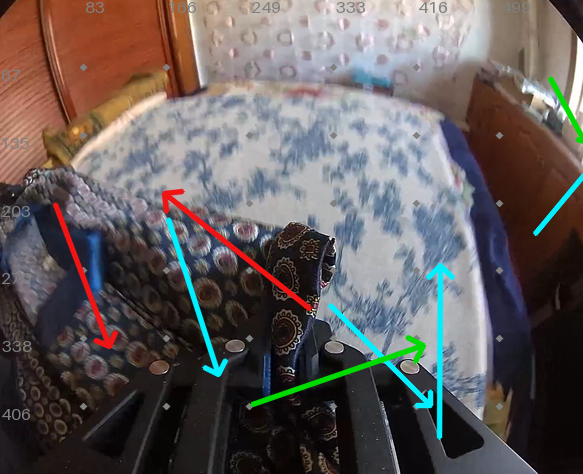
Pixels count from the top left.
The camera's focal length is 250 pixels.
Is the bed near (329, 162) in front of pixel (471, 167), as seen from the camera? Yes
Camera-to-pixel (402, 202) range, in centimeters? 19.4
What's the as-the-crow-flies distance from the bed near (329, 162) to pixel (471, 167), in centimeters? 83.3
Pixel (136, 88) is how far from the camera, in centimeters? 35.3
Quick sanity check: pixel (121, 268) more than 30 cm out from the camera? No
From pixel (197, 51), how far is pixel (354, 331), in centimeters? 258.8
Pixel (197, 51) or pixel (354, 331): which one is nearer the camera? pixel (354, 331)
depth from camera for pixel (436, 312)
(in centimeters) 13.0
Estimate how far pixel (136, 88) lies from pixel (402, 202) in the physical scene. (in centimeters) 51.4
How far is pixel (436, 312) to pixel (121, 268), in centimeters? 20.5
